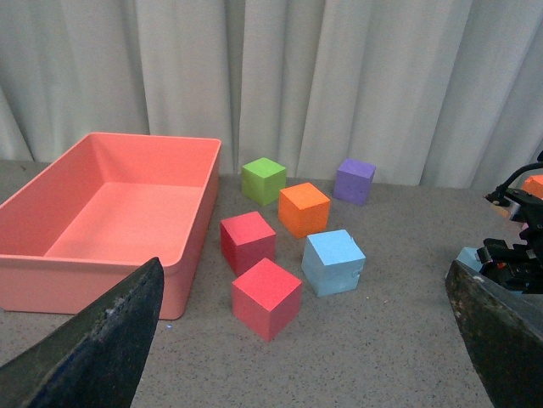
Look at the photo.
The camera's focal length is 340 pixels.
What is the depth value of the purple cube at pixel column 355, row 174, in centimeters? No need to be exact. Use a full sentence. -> The range from the camera to the purple cube at pixel column 355, row 174 is 63 centimeters.
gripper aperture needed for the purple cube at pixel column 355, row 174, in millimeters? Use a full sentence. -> The true width of the purple cube at pixel column 355, row 174 is 64 millimeters.
